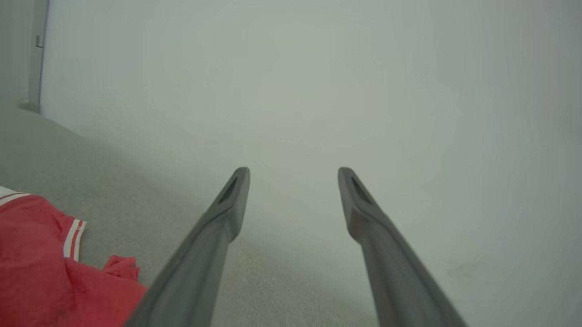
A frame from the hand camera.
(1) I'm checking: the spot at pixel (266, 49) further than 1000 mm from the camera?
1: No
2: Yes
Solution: 1
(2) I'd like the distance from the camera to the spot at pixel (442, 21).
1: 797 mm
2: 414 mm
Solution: 2
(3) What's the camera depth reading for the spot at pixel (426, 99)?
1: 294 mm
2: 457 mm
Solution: 2
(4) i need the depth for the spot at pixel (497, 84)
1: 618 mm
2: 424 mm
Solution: 2
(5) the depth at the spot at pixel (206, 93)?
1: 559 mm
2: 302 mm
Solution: 1
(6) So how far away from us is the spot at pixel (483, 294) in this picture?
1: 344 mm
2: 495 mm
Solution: 2
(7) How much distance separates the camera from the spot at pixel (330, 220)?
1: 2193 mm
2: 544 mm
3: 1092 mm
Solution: 2
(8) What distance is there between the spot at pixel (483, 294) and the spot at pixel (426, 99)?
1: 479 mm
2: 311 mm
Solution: 1
